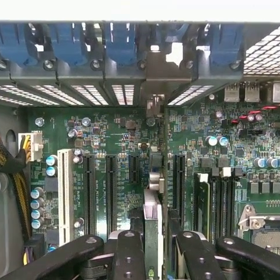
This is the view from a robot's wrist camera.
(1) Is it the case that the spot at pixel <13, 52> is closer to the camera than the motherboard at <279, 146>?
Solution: yep
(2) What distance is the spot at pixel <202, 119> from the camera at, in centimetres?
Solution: 21 cm
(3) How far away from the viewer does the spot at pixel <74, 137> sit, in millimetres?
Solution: 208 mm
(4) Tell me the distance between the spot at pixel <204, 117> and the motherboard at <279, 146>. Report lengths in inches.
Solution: 3 in
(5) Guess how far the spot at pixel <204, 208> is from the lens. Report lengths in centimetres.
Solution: 19 cm
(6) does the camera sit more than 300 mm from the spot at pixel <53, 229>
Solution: nope
